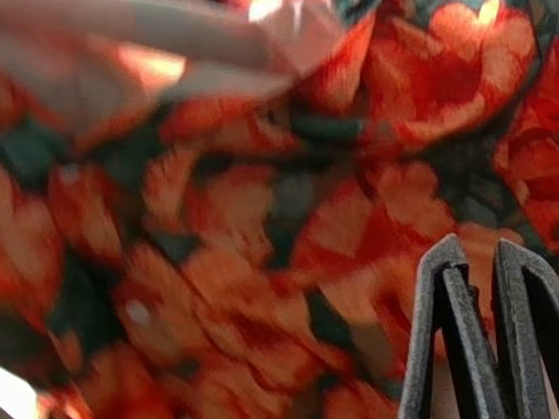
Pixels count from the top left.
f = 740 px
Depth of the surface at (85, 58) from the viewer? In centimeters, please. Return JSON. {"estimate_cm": 35.4}
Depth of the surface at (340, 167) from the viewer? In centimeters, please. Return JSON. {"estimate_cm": 37.0}
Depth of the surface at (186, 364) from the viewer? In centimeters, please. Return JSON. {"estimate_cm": 44.3}
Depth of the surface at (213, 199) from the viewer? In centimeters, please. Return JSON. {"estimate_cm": 38.4}
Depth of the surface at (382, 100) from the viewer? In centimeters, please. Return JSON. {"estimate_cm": 34.9}
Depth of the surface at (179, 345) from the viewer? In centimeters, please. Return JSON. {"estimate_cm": 43.3}
